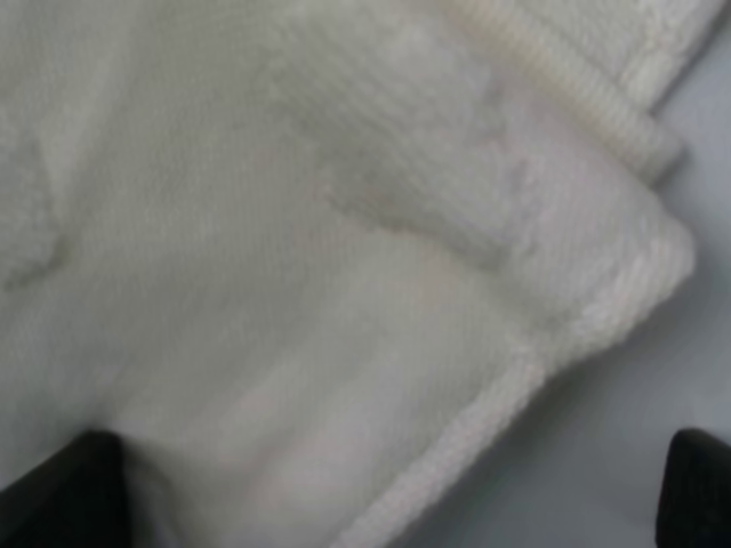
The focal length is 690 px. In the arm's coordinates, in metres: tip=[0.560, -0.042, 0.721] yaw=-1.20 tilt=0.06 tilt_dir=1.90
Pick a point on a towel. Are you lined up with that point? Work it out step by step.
Towel: pixel (288, 353)
Spot straight below the gripper: (391, 455)
Offset right in the picture: about -0.016 m
Offset up in the picture: about 0.023 m
Picture right, in the arm's axes = (cos(yaw), sin(yaw)) = (cos(-1.20), sin(-1.20)) = (0.362, -0.932)
Picture up, in the arm's axes = (-sin(yaw), cos(yaw)) = (0.932, 0.362)
Move = offset right * picture right + offset up * picture up = -0.016 * (0.362, -0.932) + 0.023 * (0.932, 0.362) = (0.016, 0.023) m
New position = tip + move = (0.560, -0.042) + (0.016, 0.023) = (0.576, -0.019) m
Distance to move = sqrt(0.016^2 + 0.023^2) = 0.028 m
Lined up (within 0.02 m)? 0.028 >= 0.02, so no
